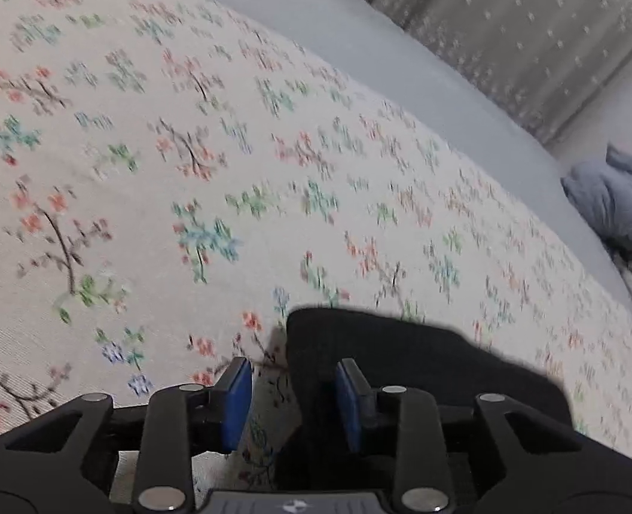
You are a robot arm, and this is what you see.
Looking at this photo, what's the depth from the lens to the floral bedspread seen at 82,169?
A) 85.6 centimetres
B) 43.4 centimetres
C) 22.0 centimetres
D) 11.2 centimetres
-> C)
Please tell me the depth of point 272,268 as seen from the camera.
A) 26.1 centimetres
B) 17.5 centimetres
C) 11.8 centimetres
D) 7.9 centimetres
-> A)
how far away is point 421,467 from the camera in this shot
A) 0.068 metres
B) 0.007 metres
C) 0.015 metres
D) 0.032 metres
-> A)
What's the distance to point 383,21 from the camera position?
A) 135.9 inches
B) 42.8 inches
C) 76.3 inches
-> B)
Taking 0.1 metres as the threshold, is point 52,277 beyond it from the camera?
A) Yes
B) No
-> A)
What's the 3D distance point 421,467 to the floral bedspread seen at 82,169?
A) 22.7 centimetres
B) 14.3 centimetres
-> A)
